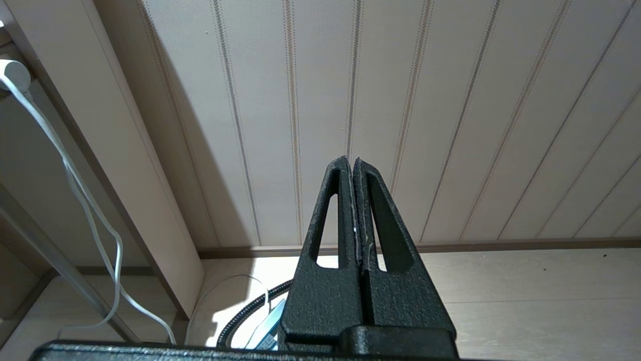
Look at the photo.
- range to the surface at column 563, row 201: 0.885 meters.
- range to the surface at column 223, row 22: 0.582 meters.
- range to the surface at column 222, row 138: 0.753 meters.
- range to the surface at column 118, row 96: 0.594 meters.
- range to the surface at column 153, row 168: 0.723 meters.
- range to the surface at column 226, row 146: 0.769 meters.
